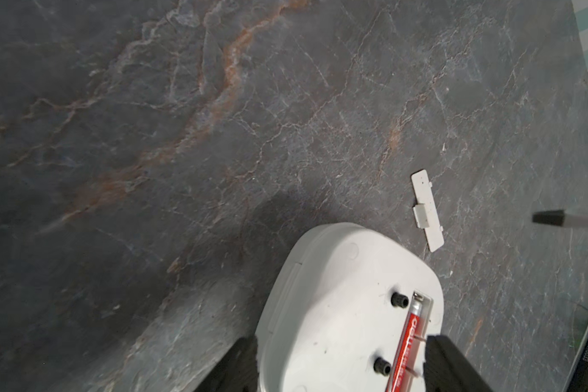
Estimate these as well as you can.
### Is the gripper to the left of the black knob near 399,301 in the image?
Yes.

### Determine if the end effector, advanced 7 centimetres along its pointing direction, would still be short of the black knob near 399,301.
No.

